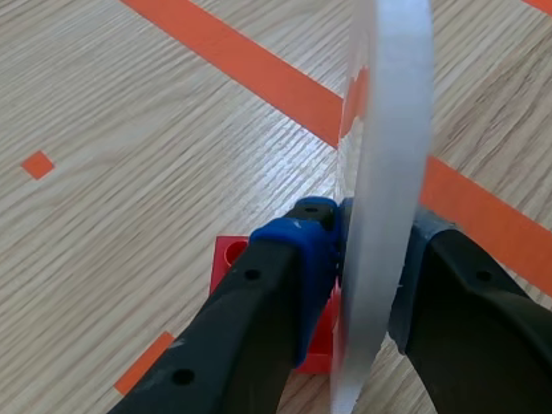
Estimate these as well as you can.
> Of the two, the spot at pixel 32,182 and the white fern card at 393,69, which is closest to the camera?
The white fern card at 393,69 is closer to the camera.
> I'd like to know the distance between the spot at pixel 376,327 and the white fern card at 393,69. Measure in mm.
I'd say 57 mm.
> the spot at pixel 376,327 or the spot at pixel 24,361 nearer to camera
The spot at pixel 376,327.
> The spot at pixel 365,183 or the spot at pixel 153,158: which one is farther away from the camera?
The spot at pixel 153,158 is further.
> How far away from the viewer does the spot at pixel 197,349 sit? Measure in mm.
Looks like 91 mm.
